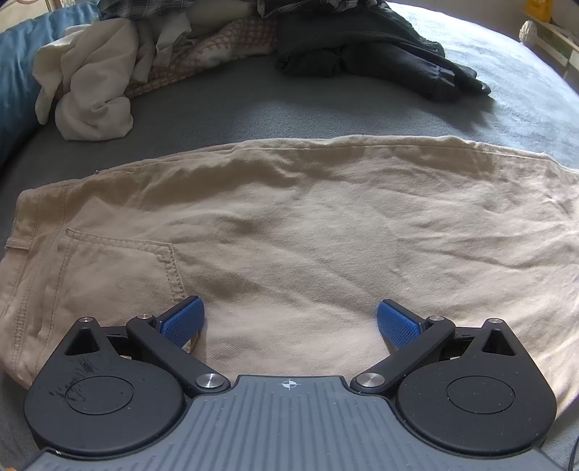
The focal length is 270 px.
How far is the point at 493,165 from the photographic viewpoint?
18.1 centimetres

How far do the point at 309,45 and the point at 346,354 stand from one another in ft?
0.96

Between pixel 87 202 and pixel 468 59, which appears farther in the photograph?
pixel 468 59

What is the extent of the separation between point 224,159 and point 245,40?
0.795 feet

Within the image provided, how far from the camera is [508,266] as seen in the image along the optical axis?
0.14 metres

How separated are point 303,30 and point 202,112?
0.15 m

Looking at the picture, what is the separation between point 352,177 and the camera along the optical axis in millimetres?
186

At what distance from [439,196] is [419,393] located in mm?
162

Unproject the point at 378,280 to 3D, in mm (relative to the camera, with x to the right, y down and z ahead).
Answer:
(50, 24, 149)

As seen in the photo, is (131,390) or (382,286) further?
(382,286)

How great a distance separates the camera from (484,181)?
178 mm

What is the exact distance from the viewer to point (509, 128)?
8.96 inches

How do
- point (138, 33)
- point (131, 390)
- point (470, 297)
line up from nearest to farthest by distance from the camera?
point (131, 390) < point (470, 297) < point (138, 33)

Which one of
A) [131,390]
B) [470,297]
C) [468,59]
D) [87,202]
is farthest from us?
[468,59]

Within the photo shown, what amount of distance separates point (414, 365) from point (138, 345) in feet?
0.30

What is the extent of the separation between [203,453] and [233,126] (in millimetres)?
249

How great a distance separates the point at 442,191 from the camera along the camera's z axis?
17.8 centimetres

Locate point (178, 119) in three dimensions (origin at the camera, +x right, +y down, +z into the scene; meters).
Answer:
(-0.121, -0.128, 0.257)

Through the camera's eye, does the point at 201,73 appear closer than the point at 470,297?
No

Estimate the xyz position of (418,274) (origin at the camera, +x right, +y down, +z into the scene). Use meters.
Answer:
(0.077, 0.021, 0.149)

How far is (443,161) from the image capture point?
182 mm

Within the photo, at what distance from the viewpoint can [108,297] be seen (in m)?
0.14

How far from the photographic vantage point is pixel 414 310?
5.39 inches
